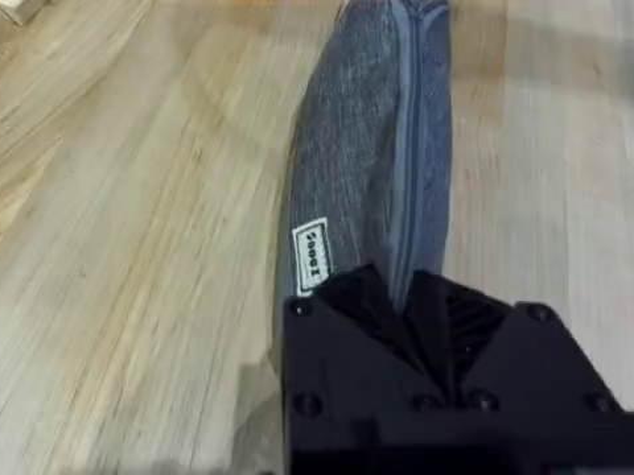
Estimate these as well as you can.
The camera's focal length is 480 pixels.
- How far would I have to move to get from the spot at (126, 71) to the bag at (374, 145) in a straight line? Report lengths in centimetres.
- About 19.5cm.
- how far apart the spot at (577, 201) and the spot at (65, 99)
Report lengths in centimetres.
- About 34.2cm.
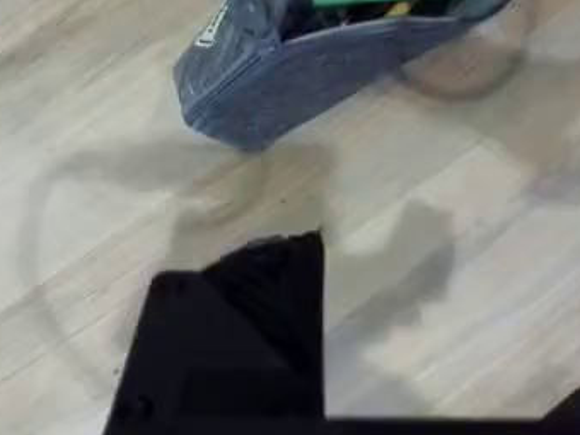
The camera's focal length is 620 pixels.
- How far would I have to move to get from the bag at (232, 23) to the spot at (104, 74) in a straight line? Report lengths in centimetres.
- About 11.2cm.
- how far apart the spot at (29, 203) and the spot at (379, 144)
Report lengths in centimetres.
- About 23.7cm.
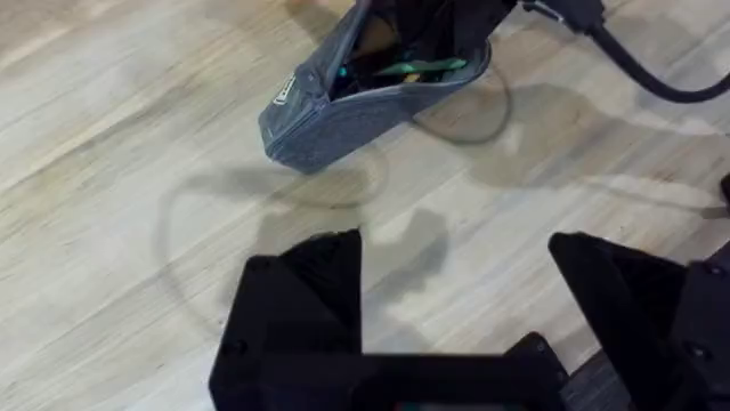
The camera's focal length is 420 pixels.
- How far would I have to move to get from the bright green pen at (421, 69) to the spot at (86, 176) in a straight line? Report lengths in centimetres.
- About 33.1cm.
- how far apart the spot at (581, 135) and the spot at (275, 95)
Report lengths in centimetres.
- About 34.5cm.
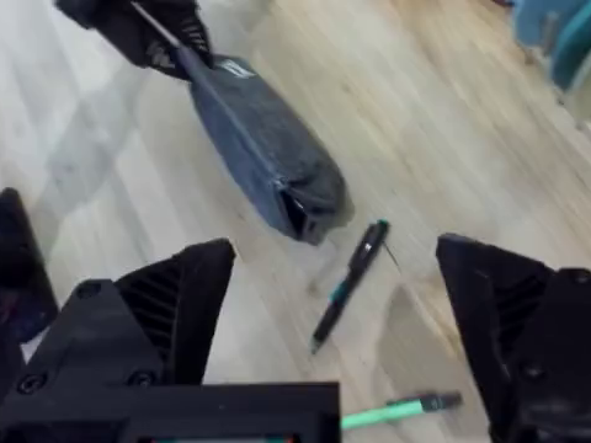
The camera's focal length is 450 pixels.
- How far would I have to move to get from the spot at (237, 199) to the green pen at (402, 407) in a straight line? Report lengths in centimetres.
- About 26.5cm.
- how far apart the spot at (20, 137) and the black pen at (350, 282)
Report lengths in centimetres.
- About 52.0cm.
